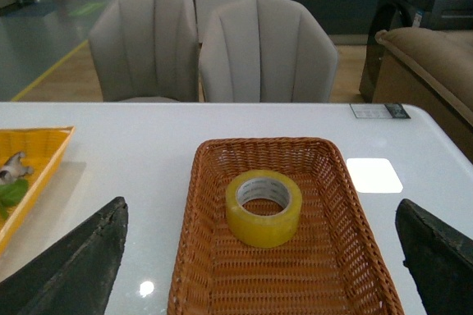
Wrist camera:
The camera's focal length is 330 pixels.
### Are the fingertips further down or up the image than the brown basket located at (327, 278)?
Up

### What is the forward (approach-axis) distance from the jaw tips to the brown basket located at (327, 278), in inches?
7.9 in

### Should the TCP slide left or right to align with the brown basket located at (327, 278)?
Right

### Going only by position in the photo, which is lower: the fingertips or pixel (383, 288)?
Pixel (383, 288)

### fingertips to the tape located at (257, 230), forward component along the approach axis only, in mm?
246 mm

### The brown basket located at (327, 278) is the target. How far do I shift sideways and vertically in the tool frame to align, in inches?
4.4 in right and 12.2 in down

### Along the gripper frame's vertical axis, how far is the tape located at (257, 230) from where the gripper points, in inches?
10.6 in down

